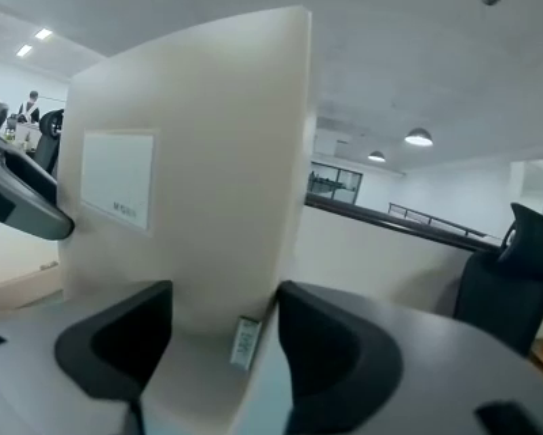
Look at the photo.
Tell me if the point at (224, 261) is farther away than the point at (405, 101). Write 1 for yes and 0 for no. 0
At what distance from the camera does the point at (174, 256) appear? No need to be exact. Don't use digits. Four inches
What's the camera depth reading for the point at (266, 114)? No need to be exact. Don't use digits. Three inches
